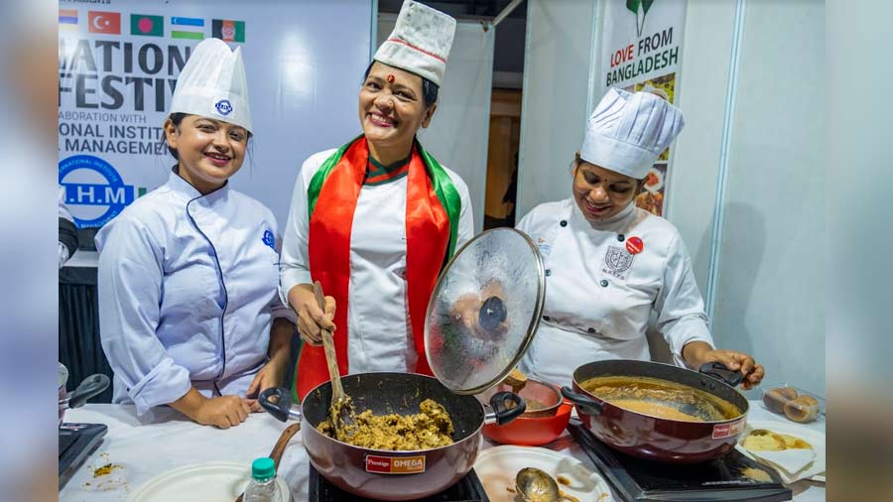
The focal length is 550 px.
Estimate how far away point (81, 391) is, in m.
0.98
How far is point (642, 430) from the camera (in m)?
1.01
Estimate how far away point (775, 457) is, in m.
1.28
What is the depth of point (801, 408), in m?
1.40
